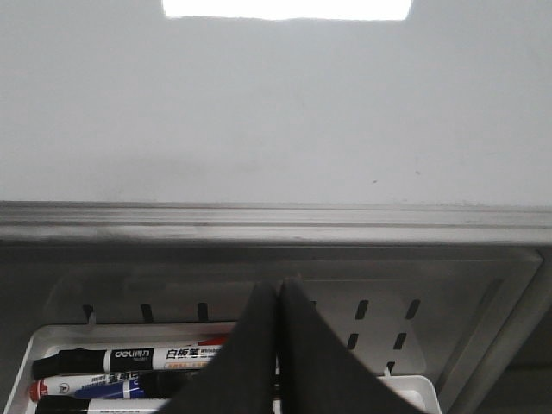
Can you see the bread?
No
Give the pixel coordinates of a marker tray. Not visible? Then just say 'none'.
<52, 341>
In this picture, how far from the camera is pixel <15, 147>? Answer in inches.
Approximately 7.8 inches
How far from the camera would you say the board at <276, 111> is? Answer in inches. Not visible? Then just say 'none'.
Approximately 8.3 inches
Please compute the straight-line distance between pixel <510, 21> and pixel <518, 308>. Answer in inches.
Approximately 7.9 inches
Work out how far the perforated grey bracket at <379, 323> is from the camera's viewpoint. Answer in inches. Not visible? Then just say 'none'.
Approximately 13.0 inches
